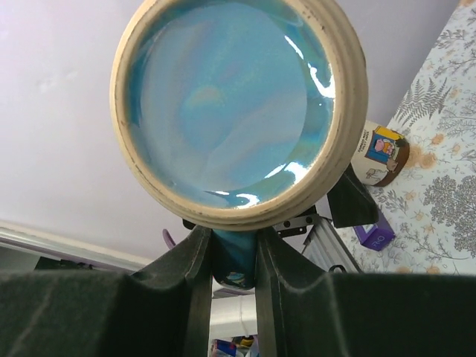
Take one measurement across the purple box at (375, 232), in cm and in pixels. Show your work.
Physical size: about 5.8 cm
Edge pixels: (361, 242), (388, 224)
Apparent size = sqrt((388 - 361)^2 + (242 - 224)^2) = 32 px
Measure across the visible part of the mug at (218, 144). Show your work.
Physical size: about 7.3 cm
Edge pixels: (120, 144), (356, 144)
Apparent size = 356 - 120 = 236 px
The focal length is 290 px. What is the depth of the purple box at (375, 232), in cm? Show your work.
Depth = focal length * physical size / apparent size = 290 * 5.8 / 32 = 52.6 cm
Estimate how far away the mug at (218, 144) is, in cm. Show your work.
Depth = focal length * physical size / apparent size = 290 * 7.3 / 236 = 9.0 cm
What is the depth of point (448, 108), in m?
0.49
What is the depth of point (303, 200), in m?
0.09
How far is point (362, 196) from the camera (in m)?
0.19
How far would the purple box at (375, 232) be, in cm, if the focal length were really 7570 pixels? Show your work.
Depth = focal length * physical size / apparent size = 7570 * 5.8 / 32 = 1372.1 cm
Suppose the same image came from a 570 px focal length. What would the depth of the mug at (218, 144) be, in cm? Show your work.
Depth = focal length * physical size / apparent size = 570 * 7.3 / 236 = 17.6 cm
